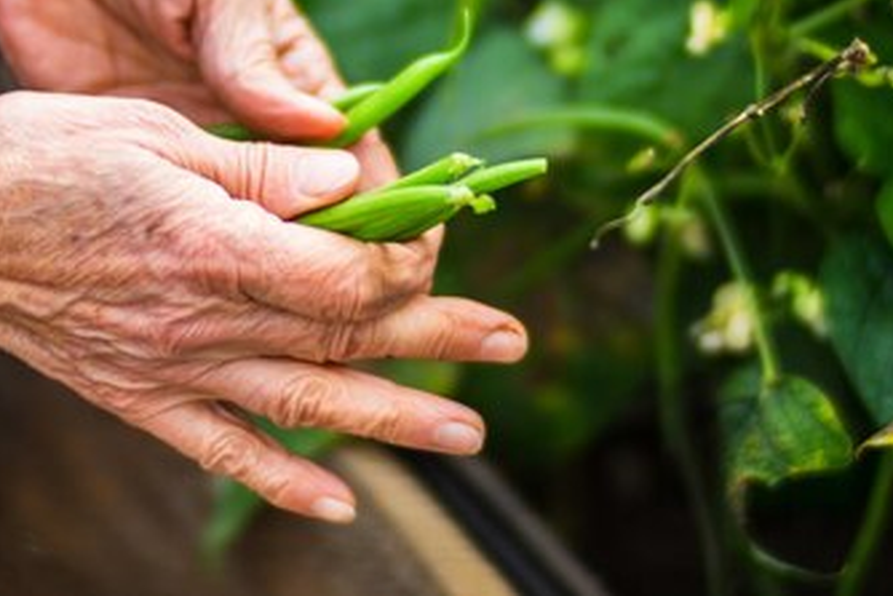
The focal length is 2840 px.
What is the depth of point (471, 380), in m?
0.95
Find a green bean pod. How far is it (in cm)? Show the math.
Position in the image: (332, 100)
Opposite edges: (212, 134), (383, 86)
Size in pixels = √((383 − 212)² + (134 − 86)²) = 178 px
True size ≈ 5.0 cm
Depth = focal length × true size ÷ size in pixels = 2840 × 5.0 ÷ 178 = 79.8 cm
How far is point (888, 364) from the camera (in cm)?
75.8
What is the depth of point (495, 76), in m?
0.88
